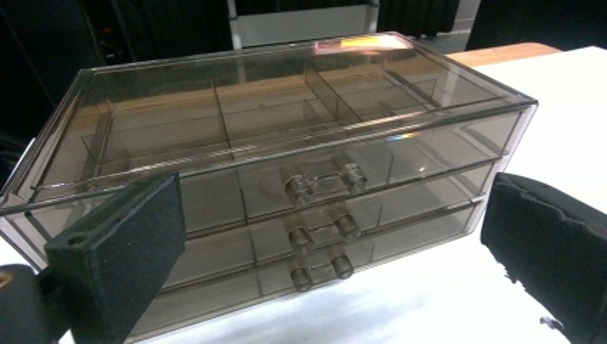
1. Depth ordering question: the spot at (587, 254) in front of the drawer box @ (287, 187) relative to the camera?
yes
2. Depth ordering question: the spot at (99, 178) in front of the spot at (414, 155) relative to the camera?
yes
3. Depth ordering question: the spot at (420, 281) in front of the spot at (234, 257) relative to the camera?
no
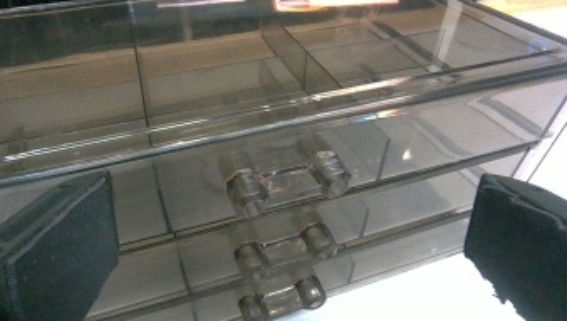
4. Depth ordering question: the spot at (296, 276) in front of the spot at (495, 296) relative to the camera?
yes
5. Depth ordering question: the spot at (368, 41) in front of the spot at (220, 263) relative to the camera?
no
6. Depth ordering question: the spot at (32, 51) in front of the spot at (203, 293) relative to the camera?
no
